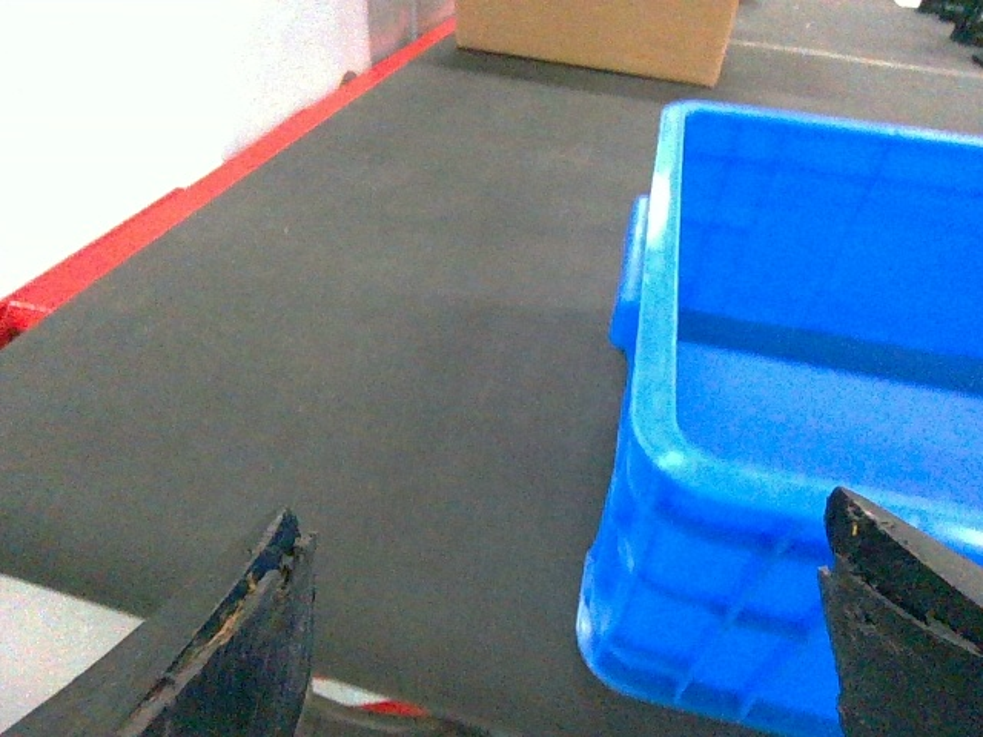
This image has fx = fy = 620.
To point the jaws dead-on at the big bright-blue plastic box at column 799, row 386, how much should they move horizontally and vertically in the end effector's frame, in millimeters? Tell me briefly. Move 207 mm to the right and 161 mm down.
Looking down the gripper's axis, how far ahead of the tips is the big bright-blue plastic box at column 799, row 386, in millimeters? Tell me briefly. 312 mm ahead.
